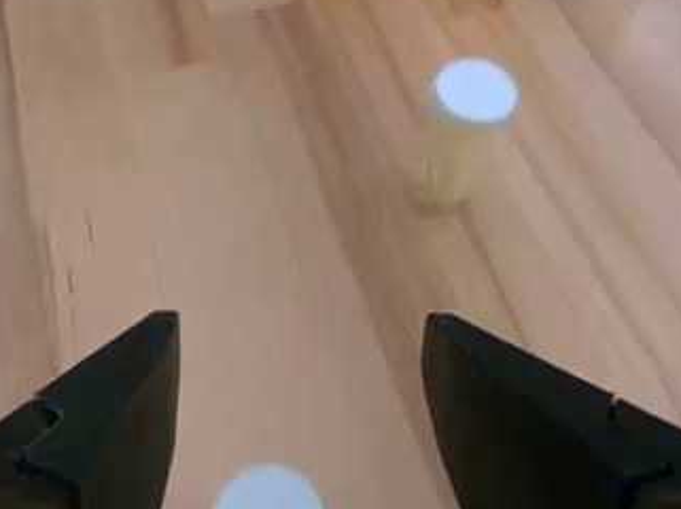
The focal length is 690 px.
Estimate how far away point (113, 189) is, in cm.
27.9
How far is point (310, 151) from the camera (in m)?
0.29
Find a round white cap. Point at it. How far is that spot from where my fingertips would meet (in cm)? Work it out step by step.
Where the fingertips would meet: at (312, 335), depth: about 10.9 cm
Round white cap: at (474, 85), depth: about 22.4 cm
Ahead = object depth - fingertip depth = 22.4 - 10.9 = 11.5 cm
Right of the fingertips: about 6.4 cm
Down from the fingertips: about -6.2 cm
Total distance = sqrt(ahead^2 + right^2 + down^2) = sqrt(11.5^2 + 6.4^2 + (-6.2)^2) = 14.5 cm
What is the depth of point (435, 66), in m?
0.31
